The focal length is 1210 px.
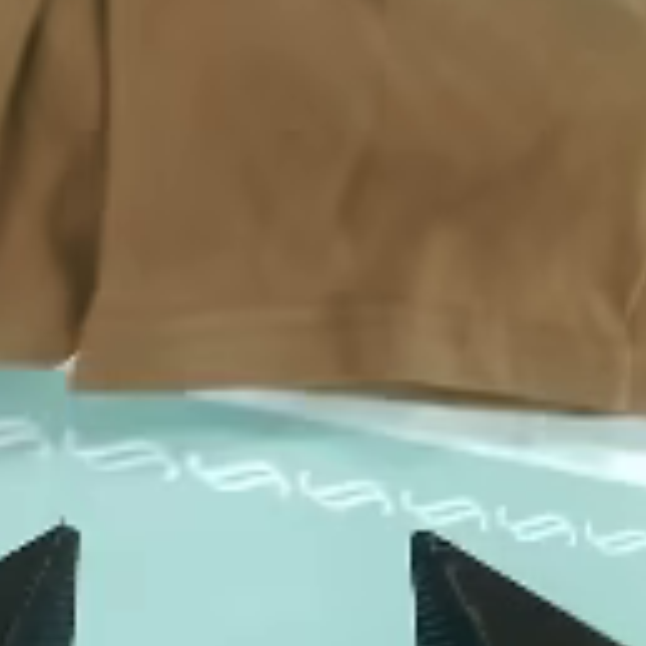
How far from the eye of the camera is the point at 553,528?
1.243 ft

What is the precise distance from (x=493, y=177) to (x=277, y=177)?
0.236 feet

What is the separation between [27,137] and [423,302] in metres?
0.126

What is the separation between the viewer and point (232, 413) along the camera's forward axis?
0.327m

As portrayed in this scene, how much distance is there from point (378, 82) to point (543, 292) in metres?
0.084

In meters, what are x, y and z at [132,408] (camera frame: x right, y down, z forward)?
(-0.050, 0.022, 0.313)

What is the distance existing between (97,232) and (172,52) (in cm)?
5.3

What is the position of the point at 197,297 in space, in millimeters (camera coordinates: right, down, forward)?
(-34, -7, 322)

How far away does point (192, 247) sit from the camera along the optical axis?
32.2 centimetres

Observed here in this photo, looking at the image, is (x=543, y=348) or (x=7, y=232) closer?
(x=7, y=232)

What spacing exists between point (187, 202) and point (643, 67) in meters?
0.164

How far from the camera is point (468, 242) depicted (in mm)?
363

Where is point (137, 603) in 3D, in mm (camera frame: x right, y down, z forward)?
(-49, 74, 313)

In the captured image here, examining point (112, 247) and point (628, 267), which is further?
point (628, 267)

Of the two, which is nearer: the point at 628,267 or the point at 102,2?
the point at 102,2

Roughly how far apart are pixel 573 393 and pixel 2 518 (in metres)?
0.183

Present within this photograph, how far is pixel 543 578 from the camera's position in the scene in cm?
37.7

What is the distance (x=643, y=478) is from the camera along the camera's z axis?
0.396 m

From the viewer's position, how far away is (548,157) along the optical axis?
1.237 feet

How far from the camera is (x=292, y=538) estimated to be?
335 millimetres

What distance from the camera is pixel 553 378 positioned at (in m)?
0.379
